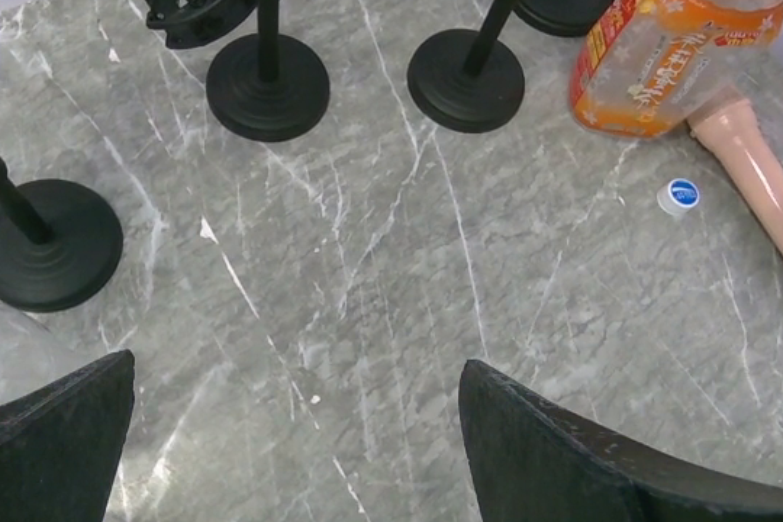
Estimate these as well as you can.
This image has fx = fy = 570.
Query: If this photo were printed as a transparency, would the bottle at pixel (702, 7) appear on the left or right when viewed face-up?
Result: right
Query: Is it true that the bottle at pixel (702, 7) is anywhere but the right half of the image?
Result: no
